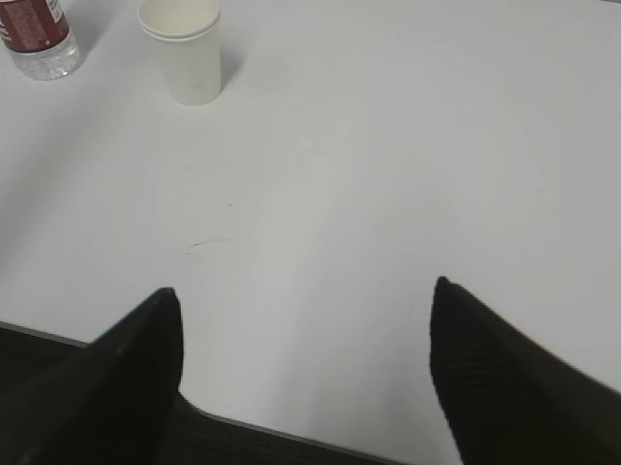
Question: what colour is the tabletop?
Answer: white or pale grey

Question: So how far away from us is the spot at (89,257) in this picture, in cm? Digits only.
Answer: 38.0

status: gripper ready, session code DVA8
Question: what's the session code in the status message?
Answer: the session code is DVA8.

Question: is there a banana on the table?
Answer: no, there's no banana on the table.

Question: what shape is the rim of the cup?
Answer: the rim of the cup is round.

